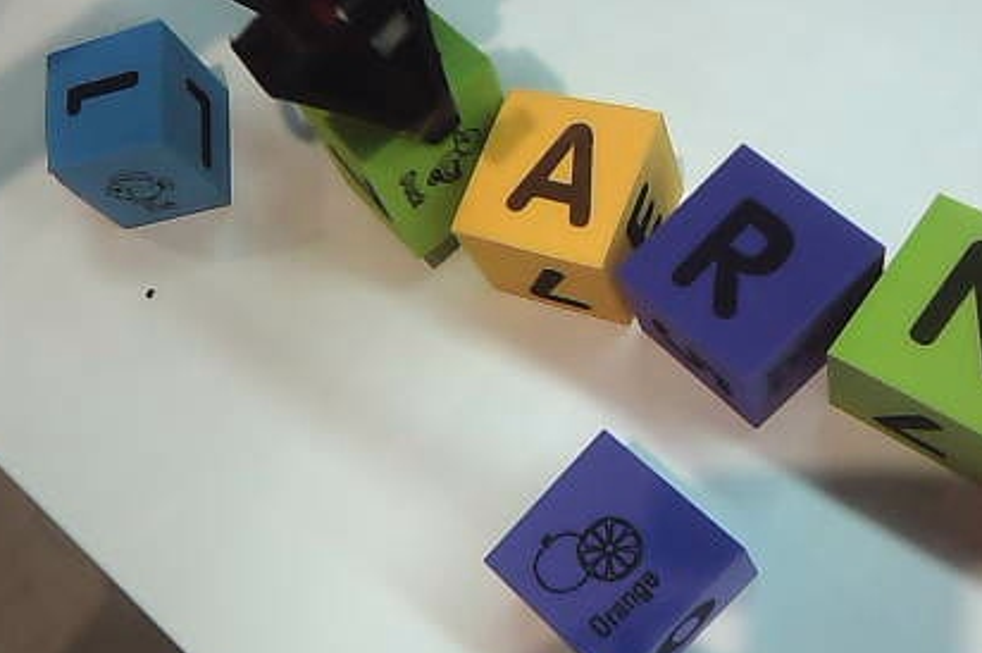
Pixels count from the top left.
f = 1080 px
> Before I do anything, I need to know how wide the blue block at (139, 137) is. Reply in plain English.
The real width of the blue block at (139, 137) is roughly 70 millimetres.
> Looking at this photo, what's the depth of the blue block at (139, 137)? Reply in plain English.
The blue block at (139, 137) is at a depth of 401 millimetres.
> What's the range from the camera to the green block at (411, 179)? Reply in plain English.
In this image, the depth of the green block at (411, 179) is roughly 355 millimetres.
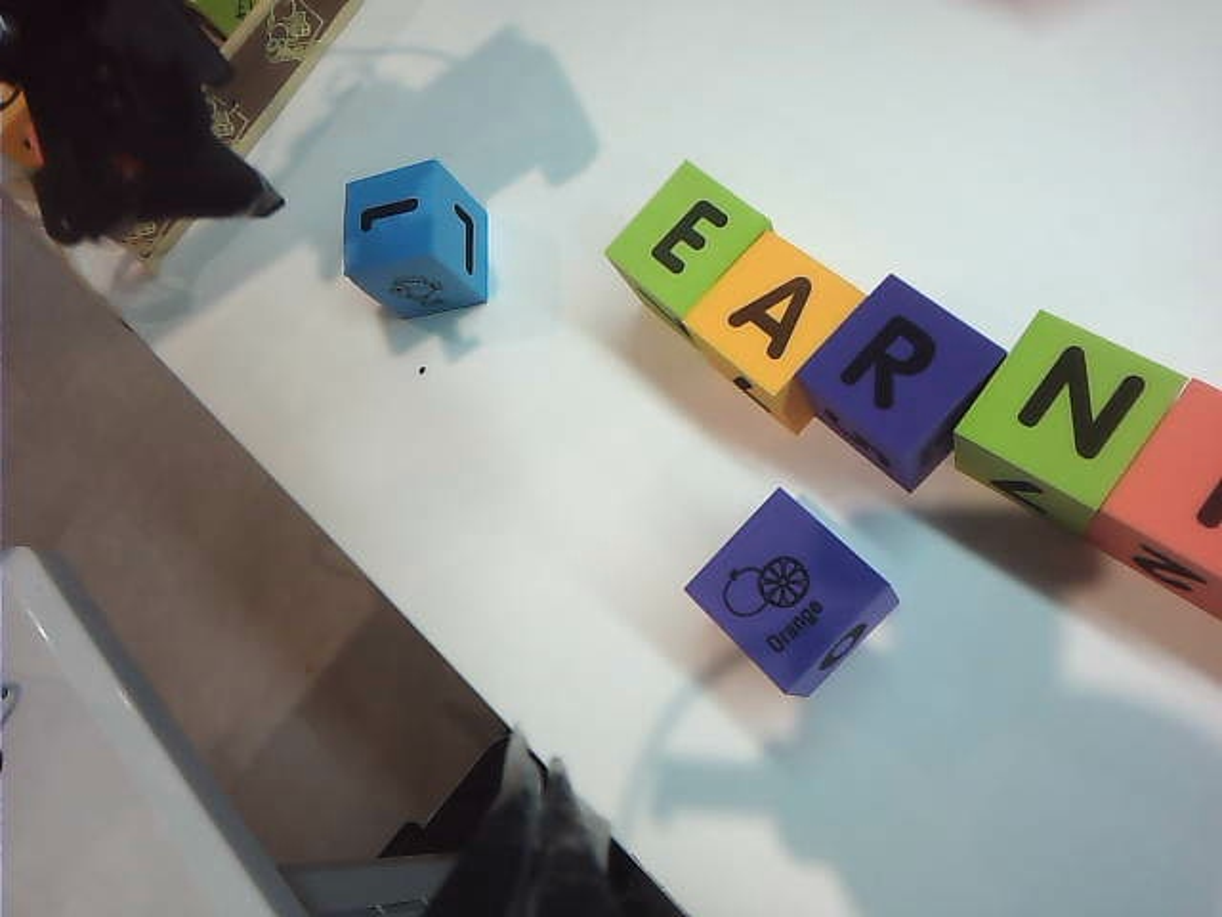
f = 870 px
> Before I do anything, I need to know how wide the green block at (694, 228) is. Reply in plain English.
The real width of the green block at (694, 228) is roughly 55 millimetres.
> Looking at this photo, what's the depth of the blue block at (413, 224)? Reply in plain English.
The blue block at (413, 224) is at a depth of 415 millimetres.
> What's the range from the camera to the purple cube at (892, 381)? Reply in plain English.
In this image, the depth of the purple cube at (892, 381) is roughly 313 millimetres.
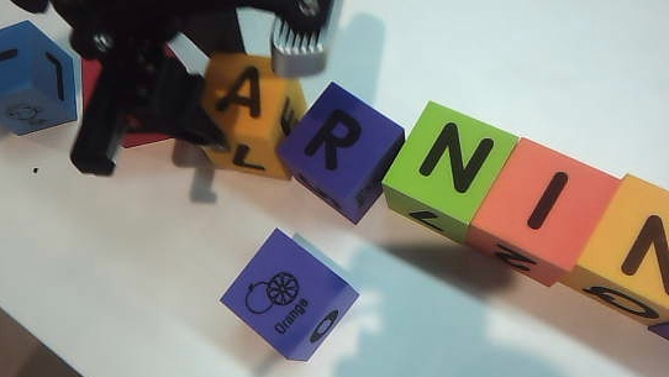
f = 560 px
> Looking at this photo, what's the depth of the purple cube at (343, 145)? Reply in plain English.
The purple cube at (343, 145) is at a depth of 313 millimetres.
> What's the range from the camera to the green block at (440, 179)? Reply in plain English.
In this image, the depth of the green block at (440, 179) is roughly 296 millimetres.
